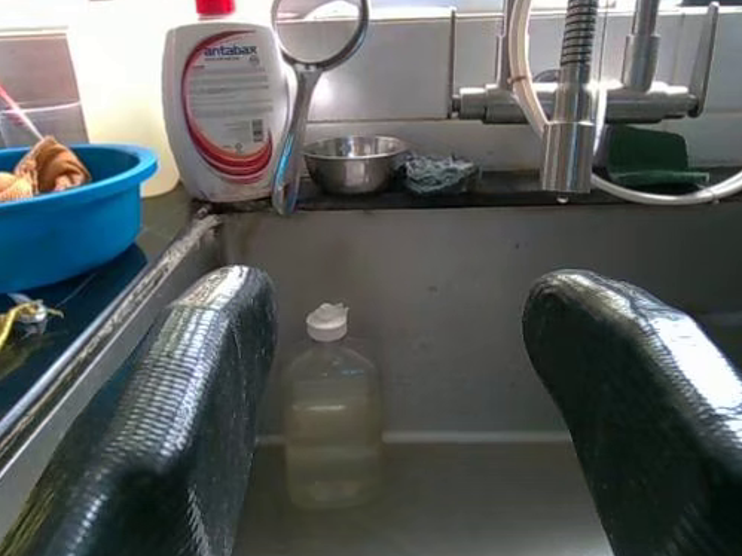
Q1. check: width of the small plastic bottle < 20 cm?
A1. yes

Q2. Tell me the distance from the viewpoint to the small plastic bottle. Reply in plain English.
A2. Depth: 45.9 cm.

